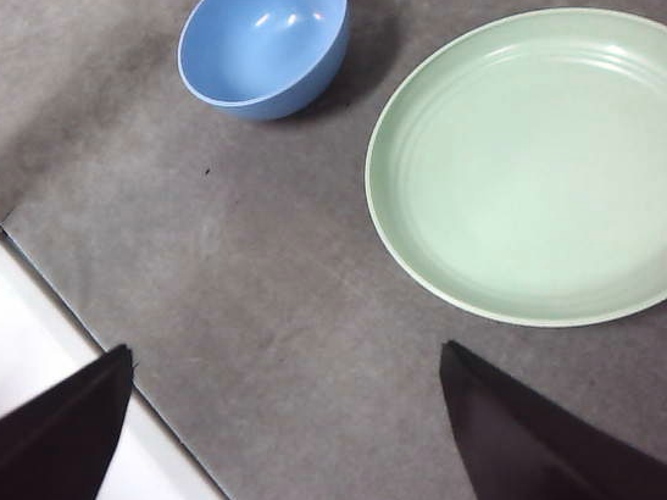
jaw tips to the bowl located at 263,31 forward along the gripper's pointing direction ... 38.2 cm.
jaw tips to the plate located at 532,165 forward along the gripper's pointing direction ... 22.1 cm.
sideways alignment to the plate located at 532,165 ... Right 14.8 cm.
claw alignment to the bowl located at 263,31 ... Left 1.9 cm, then up 6.0 cm.
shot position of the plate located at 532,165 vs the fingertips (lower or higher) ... Higher.
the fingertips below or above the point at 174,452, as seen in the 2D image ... Above.
